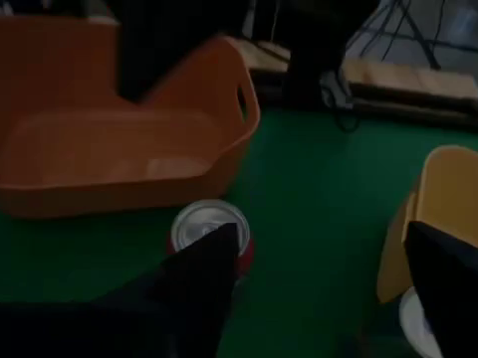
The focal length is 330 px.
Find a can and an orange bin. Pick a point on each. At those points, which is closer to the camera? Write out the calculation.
Can: at (207, 214), depth: about 23.9 cm
Orange bin: at (75, 152), depth: about 37.3 cm
Depths: 23.9 < 37.3
Closer: can
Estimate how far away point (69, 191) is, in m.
0.28
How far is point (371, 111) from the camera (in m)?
0.53
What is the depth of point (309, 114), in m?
0.51
